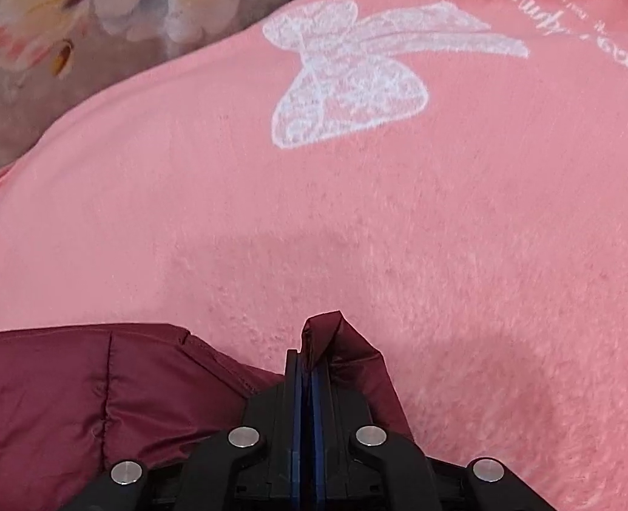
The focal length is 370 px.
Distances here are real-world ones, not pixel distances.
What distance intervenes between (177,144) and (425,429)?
259mm

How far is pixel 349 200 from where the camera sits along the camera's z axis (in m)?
0.18

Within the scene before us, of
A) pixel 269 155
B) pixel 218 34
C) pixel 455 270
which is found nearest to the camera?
pixel 455 270

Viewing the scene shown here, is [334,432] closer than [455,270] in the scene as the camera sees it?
Yes

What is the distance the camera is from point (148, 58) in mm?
405

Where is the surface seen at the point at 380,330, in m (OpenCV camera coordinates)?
(0.024, 0.027, 0.132)

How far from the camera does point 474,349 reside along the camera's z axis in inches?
4.57

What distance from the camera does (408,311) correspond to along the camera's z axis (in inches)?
5.26

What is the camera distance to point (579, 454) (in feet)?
0.26

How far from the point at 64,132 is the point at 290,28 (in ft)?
0.99

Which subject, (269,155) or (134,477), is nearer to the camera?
(134,477)

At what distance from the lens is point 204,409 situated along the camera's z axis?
127 millimetres

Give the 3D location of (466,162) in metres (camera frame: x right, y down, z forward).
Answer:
(0.076, -0.047, 0.172)

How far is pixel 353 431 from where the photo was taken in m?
0.08

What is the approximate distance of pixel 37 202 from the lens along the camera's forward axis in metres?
0.32

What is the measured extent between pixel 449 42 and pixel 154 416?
318mm

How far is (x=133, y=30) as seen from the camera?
36.3 centimetres

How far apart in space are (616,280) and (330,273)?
119 mm

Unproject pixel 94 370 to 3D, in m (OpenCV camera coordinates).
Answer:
(-0.104, 0.054, 0.150)

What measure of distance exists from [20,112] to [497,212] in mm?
564

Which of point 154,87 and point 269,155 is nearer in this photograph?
point 269,155

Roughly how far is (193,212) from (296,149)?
73 millimetres

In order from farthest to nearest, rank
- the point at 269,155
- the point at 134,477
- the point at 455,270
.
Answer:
1. the point at 269,155
2. the point at 455,270
3. the point at 134,477
